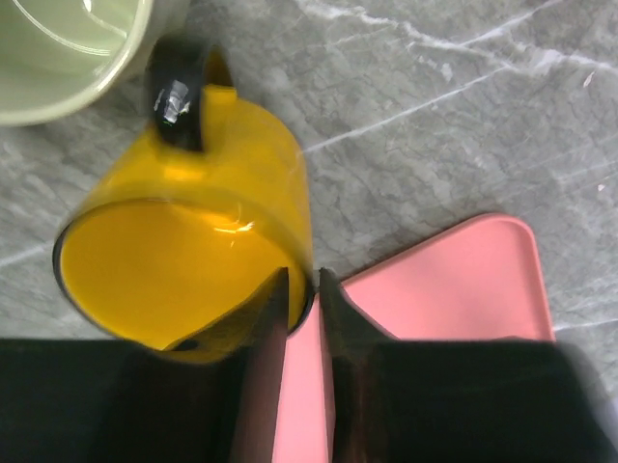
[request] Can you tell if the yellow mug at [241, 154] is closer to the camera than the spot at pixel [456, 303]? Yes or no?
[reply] yes
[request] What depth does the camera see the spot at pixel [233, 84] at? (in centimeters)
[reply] 18.5 cm
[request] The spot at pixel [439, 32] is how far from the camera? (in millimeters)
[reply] 186 mm
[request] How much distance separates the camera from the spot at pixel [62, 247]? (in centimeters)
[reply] 11.7 cm
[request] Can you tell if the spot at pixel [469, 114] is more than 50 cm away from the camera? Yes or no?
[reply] no
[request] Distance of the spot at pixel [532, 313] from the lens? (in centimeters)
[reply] 29.6 cm
